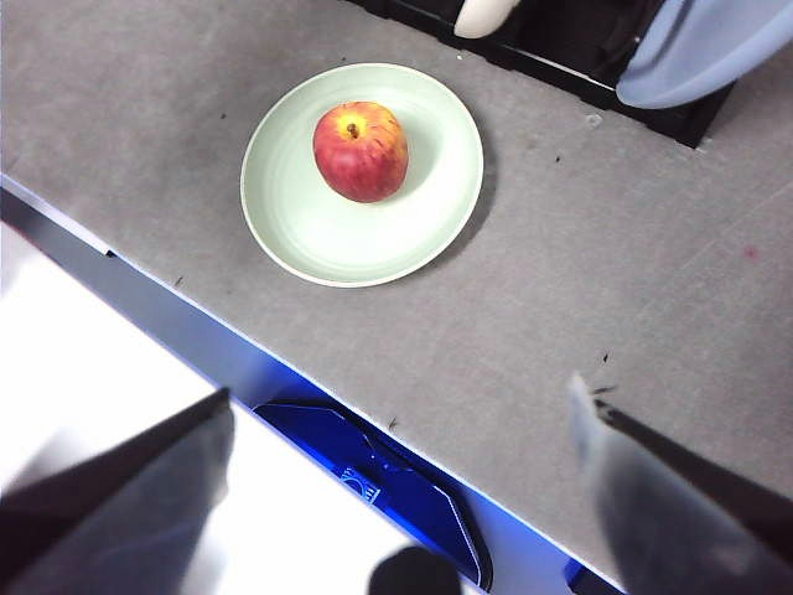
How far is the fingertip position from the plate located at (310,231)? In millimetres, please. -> 347 millimeters
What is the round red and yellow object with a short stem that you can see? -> An apple
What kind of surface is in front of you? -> A flat grey tabletop or counter
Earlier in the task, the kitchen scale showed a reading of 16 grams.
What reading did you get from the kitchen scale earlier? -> The kitchen scale read 16 grams.
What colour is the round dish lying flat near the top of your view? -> It is a pale mint green.
